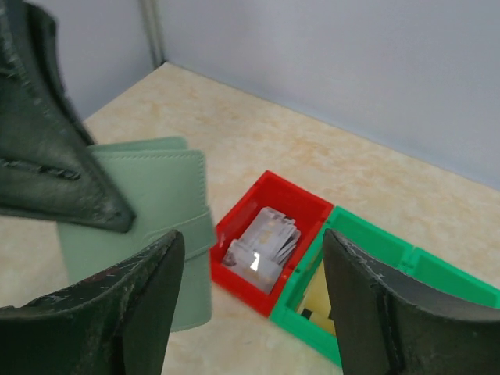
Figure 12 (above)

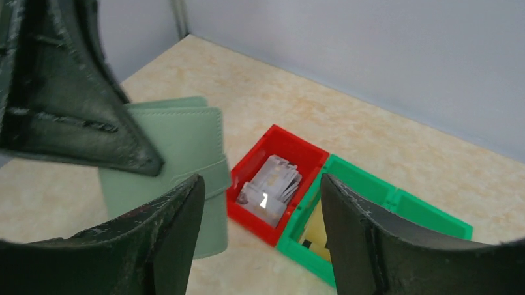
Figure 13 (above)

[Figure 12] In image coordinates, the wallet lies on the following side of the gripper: left.
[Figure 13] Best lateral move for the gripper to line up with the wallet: left.
